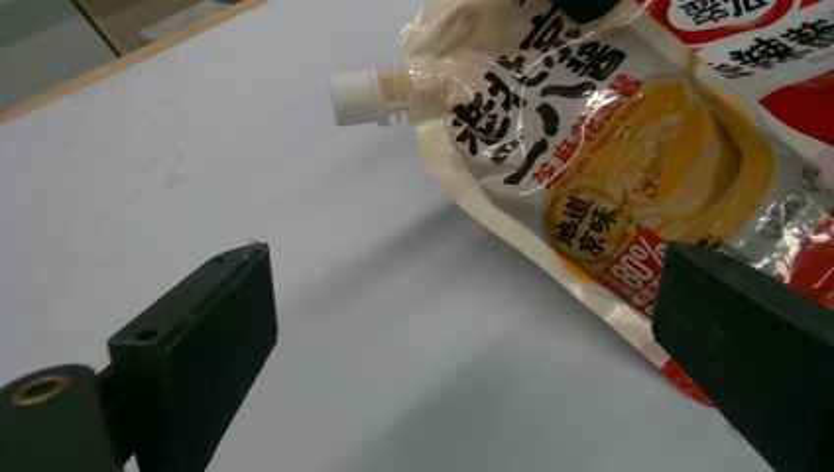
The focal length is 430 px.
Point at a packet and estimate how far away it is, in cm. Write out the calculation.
Pixel: (598, 146)
Edges: (531, 258), (689, 53)
Apparent span = sqrt((689 - 531)^2 + (258 - 53)^2) = 259 px
Real span ≈ 8.3 cm
Distance from the camera = focal length * real span / apparent span = 430 * 8.3 / 259 = 13.8 cm
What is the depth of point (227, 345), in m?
0.07
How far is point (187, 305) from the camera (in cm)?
6.8
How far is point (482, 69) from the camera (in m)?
0.15
